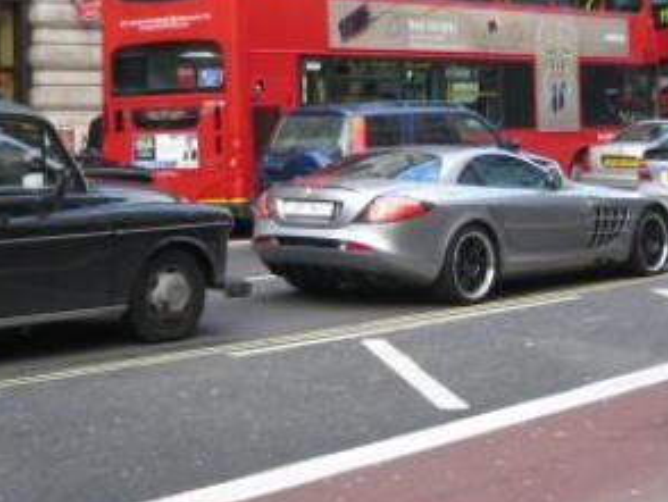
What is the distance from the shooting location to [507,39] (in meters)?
21.8

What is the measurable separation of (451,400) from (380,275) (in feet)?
12.0

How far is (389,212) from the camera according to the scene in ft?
39.4

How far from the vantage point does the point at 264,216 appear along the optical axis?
42.2 ft

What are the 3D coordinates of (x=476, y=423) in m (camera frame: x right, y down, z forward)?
(0.75, 0.91, 7.92)

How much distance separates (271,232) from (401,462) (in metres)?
5.75

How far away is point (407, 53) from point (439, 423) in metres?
12.9

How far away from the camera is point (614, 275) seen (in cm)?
1438

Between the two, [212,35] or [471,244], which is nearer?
[471,244]

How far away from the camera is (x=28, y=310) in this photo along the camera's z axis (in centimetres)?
981

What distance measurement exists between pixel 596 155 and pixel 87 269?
11358mm

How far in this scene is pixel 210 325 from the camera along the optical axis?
11.5 m

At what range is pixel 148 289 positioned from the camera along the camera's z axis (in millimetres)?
10570

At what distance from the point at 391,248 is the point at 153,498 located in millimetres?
5690

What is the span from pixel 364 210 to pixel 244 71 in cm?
692

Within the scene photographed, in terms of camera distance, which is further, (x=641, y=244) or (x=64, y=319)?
(x=641, y=244)

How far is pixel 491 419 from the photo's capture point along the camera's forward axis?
8032 mm

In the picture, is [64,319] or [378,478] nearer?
[378,478]

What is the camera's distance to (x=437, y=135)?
58.9 ft

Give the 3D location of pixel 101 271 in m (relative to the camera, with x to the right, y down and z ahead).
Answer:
(-1.55, 0.14, 10.21)

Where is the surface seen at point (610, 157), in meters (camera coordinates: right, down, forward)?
(3.65, -1.23, 19.82)

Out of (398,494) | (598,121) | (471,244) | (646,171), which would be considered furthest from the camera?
(598,121)

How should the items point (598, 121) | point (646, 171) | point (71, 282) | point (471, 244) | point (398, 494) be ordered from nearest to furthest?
1. point (398, 494)
2. point (71, 282)
3. point (471, 244)
4. point (646, 171)
5. point (598, 121)
